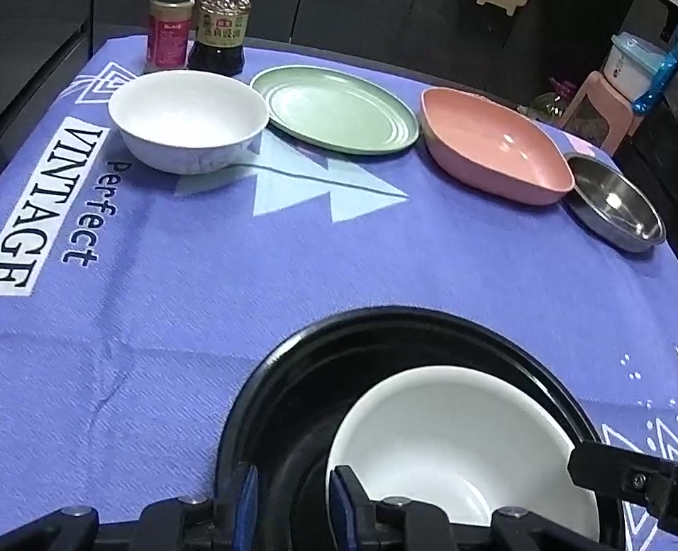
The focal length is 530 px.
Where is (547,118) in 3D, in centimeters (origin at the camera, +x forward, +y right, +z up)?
(140.8, 60.1, 46.3)

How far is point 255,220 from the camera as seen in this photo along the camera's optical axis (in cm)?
31.6

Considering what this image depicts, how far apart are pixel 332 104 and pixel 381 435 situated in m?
0.330

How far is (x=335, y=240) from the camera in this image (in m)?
0.323

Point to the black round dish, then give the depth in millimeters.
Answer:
(289, 391), 189 millimeters

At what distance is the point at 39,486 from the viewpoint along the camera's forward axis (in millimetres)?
172

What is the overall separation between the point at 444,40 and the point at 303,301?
1.558m

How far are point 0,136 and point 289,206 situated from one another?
0.399m

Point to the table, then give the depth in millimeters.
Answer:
(147,320), 244 millimeters

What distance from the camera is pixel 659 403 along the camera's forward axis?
1.009 ft

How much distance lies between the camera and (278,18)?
1.508 meters

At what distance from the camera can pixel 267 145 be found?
0.373m

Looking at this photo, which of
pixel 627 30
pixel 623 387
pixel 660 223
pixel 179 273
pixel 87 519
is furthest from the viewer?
pixel 627 30

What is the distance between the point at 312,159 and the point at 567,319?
0.209 meters

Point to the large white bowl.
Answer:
(459, 447)

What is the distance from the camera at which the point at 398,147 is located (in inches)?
15.89

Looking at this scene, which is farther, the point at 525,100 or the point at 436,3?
the point at 525,100

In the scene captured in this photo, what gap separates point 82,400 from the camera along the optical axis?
205 millimetres

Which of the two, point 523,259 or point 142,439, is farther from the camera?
point 523,259

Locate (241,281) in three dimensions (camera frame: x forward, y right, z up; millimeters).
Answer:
(278, -51, -3)
